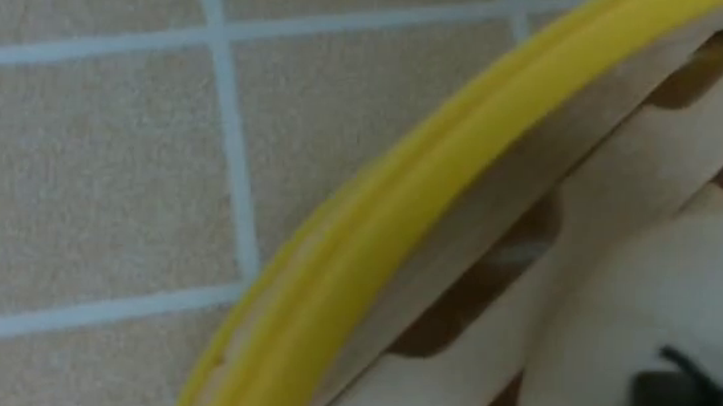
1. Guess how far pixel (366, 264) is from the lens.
11.3 centimetres.
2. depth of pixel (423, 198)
11.4 centimetres.
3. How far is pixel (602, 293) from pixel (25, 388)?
8.2 centimetres.
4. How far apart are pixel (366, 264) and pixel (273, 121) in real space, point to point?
7.1 centimetres.
